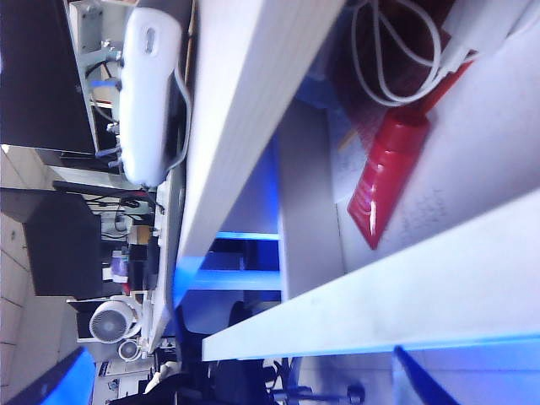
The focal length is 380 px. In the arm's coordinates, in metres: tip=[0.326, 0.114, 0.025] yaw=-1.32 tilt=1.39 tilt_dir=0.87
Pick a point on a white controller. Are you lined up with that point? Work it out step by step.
White controller: at (150, 54)
Spot straight below the gripper: (382, 354)
Gap right in the image ≈ -0.152 m
Gap up in the image ≈ 0.212 m
Image right, in the arm's axes = (cos(yaw), sin(yaw)) = (cos(-1.32), sin(-1.32)) = (0.248, -0.969)
Image up, in the arm's axes = (-sin(yaw), cos(yaw)) = (0.969, 0.248)
Move = gap right × image right + gap up × image up = -0.152 × (0.248, -0.969) + 0.212 × (0.969, 0.248) = (0.168, 0.200) m
New position = tip + move = (0.326, 0.114) + (0.168, 0.200) = (0.494, 0.314) m
Length of the move = √(0.168² + 0.200²) = 0.261 m
Lined up (within 0.02 m)? 0.261 ≥ 0.02, so no
